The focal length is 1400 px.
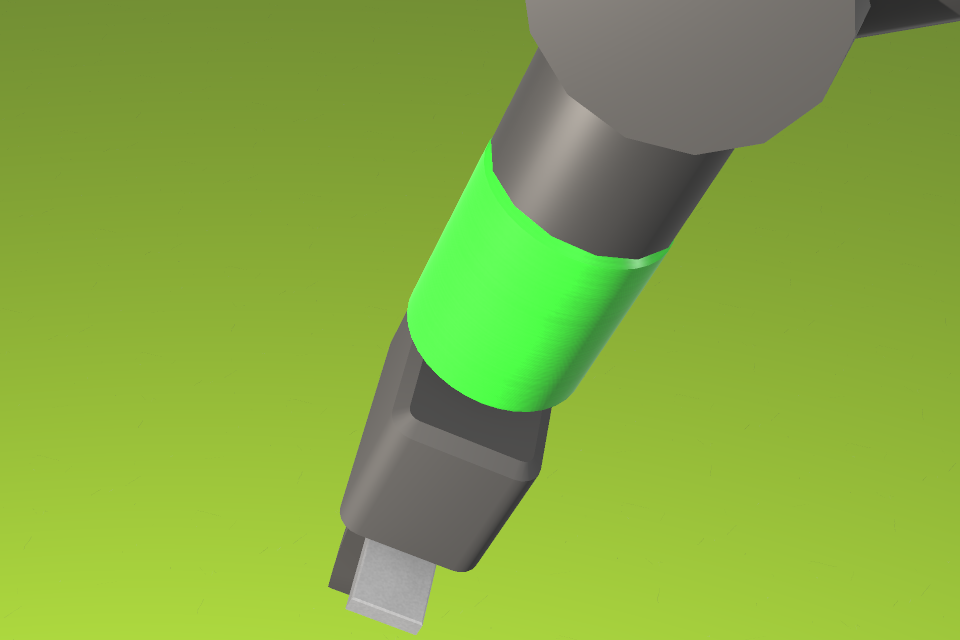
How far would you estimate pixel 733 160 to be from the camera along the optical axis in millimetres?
2375

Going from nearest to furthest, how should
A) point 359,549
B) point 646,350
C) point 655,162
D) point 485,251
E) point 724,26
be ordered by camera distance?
point 724,26 → point 655,162 → point 485,251 → point 359,549 → point 646,350

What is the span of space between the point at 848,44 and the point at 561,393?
0.435ft

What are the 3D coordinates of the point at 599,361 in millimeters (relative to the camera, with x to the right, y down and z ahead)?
(163, 57, 1917)

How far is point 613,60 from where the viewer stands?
0.885 feet

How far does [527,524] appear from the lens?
1.660 meters

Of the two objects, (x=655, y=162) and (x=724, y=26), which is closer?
(x=724, y=26)

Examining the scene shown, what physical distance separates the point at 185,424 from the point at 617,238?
152.8 centimetres

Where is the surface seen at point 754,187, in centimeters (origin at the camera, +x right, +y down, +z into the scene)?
(45.1, -21.8, 230.7)

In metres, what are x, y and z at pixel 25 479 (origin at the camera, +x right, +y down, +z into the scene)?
(-0.545, 0.191, 1.685)

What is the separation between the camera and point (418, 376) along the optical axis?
1.154 ft

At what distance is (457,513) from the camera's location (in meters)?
0.358

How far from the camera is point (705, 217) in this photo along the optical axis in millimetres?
2226

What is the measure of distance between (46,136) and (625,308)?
7.105 feet

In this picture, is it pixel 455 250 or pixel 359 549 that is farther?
pixel 359 549

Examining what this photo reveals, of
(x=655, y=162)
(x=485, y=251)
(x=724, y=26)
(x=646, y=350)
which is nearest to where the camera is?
(x=724, y=26)

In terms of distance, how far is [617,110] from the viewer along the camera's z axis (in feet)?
0.904

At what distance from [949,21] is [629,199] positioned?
0.073 meters

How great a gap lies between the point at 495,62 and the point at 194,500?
4.091ft

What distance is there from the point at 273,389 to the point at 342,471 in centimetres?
18.4

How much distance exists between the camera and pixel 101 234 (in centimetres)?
211.4

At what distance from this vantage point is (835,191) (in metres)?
2.307
